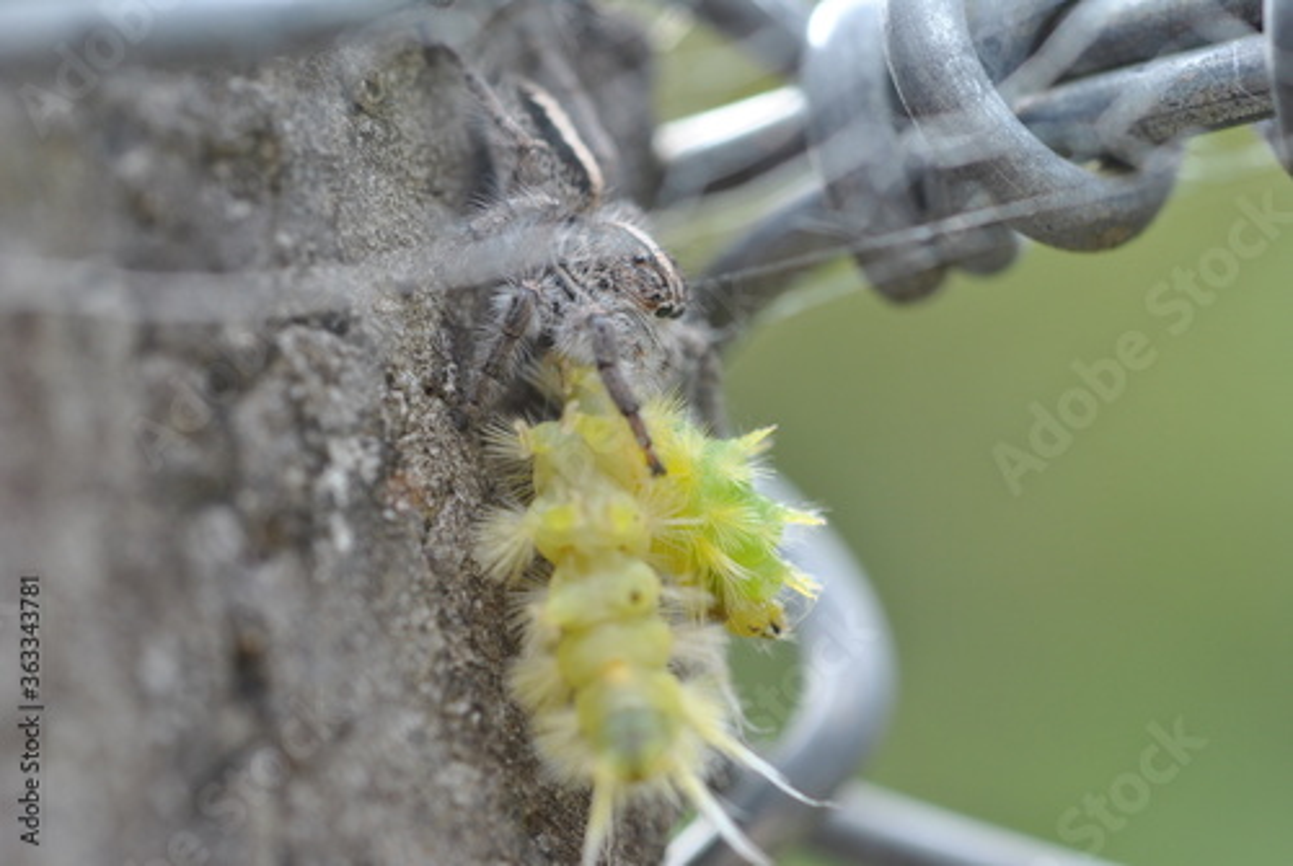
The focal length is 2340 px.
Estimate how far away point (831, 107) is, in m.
0.092
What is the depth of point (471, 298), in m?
0.086
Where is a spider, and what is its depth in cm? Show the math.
Position in the image: (565, 259)
Opposite edges: (456, 58), (652, 471)
Size in the image = √((652 − 456)² + (471 − 58)²) = 457 px
True size ≈ 1.7 cm
Depth = focal length × true size ÷ size in the image = 2340 × 1.7 ÷ 457 = 8.7 cm
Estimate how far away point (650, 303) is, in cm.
8.7
